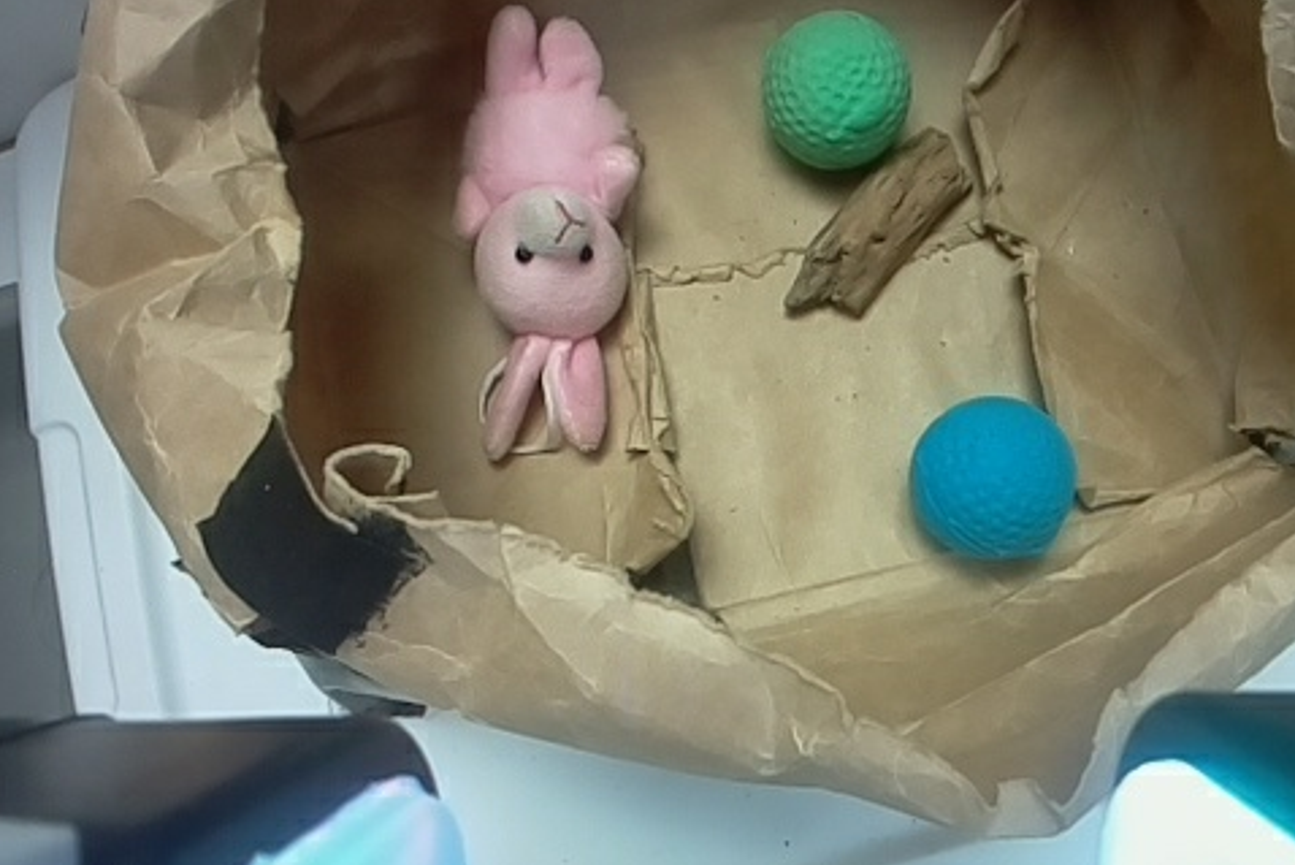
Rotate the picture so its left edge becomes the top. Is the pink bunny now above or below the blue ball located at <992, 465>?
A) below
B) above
B) above
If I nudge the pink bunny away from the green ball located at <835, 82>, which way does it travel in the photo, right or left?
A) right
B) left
B) left
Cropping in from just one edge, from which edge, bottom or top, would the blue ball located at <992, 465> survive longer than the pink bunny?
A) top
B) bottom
A) top
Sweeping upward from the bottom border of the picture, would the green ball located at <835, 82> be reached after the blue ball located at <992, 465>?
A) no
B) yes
B) yes
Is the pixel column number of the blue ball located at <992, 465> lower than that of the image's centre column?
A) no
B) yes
A) no
